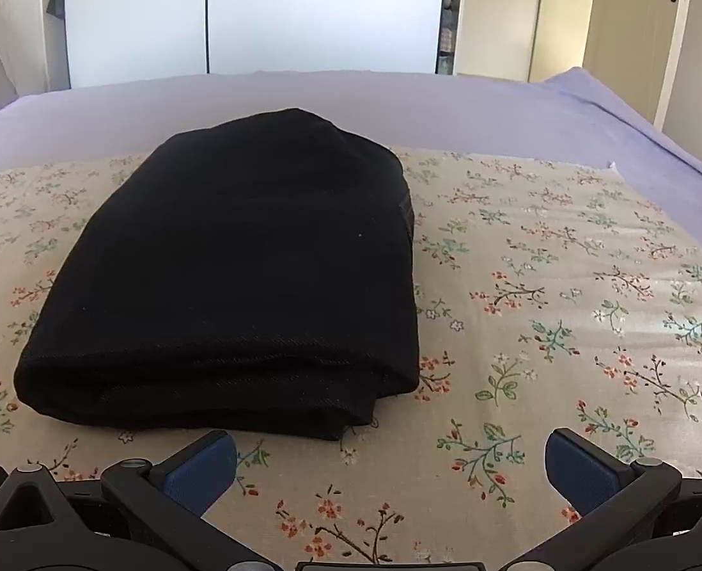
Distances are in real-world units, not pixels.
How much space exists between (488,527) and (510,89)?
1.02 meters

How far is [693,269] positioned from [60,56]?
2.33 m

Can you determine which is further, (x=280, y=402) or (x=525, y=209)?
(x=525, y=209)

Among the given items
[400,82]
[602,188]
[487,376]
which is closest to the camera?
[487,376]

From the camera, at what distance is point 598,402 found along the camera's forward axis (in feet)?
0.75

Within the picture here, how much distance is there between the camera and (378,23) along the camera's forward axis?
4.991ft

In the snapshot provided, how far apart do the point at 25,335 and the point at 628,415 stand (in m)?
0.38

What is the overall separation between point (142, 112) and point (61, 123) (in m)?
0.20

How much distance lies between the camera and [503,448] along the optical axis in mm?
208

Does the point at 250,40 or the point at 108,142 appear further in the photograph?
the point at 250,40

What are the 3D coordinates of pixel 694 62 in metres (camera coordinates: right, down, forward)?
(1.176, -0.829, 1.244)

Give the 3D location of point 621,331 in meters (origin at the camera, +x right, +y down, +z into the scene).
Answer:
(0.179, 0.029, 0.283)

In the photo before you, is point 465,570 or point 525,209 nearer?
point 465,570

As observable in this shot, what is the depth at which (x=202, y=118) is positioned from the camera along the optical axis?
29.20 inches

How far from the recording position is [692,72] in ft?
4.13

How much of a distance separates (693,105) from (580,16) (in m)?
1.37

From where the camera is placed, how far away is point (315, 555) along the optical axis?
0.17 meters

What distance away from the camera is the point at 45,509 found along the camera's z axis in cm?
6.8

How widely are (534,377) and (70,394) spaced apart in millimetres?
249

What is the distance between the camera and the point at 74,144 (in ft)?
2.22

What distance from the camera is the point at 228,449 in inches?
4.64

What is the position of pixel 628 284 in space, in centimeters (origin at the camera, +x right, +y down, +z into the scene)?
(21.8, -0.4, 33.4)

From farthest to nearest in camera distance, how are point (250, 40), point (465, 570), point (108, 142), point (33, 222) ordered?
point (250, 40)
point (108, 142)
point (33, 222)
point (465, 570)
